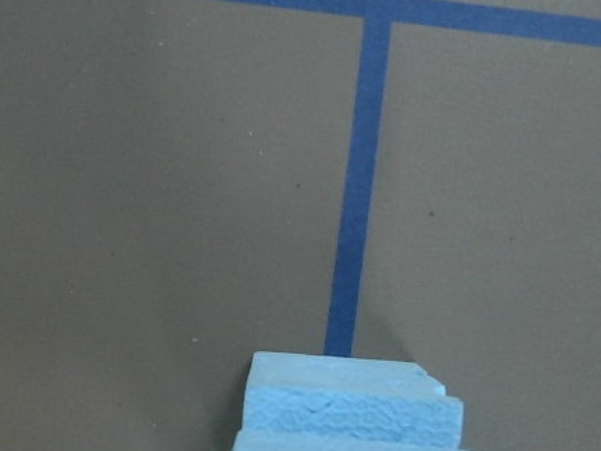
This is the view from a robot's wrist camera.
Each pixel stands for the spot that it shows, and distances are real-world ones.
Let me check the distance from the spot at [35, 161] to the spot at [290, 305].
Straight line: 10.3cm.
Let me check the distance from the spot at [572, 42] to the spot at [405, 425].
Straight line: 15.3cm.
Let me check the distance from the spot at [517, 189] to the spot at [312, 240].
Straight line: 7.5cm.
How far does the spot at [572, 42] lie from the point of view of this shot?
Its depth is about 23.2cm.
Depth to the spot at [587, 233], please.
The depth is 22.8cm.
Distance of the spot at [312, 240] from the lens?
It's roughly 22.8cm from the lens.
